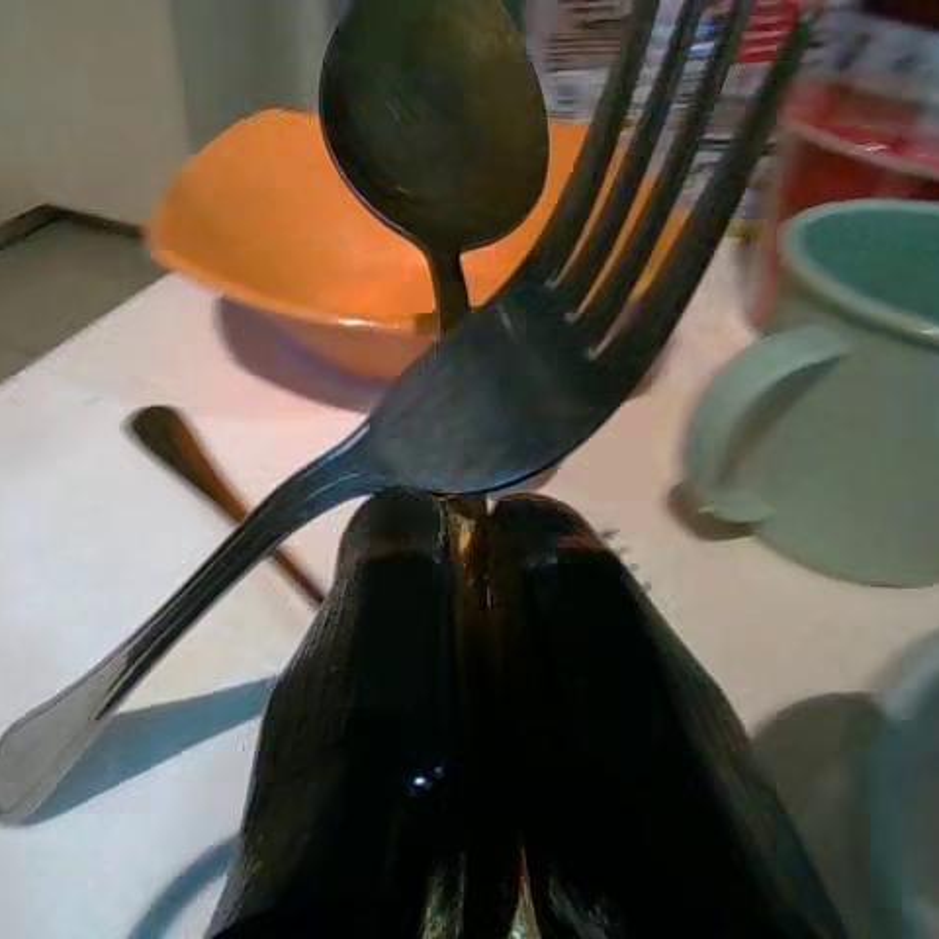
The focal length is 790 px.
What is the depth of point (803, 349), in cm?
18.5
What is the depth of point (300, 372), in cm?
29.1
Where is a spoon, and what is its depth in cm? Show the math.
Location: (435, 118)
Endpoints: (355, 194), (536, 75)
Size in pixels = sqrt((536 - 355)^2 + (194 - 75)^2) = 217 px
Real size ≈ 3.7 cm
Distance = focal length * real size / size in pixels = 790 * 3.7 / 217 = 13.5 cm
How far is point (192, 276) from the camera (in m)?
0.25
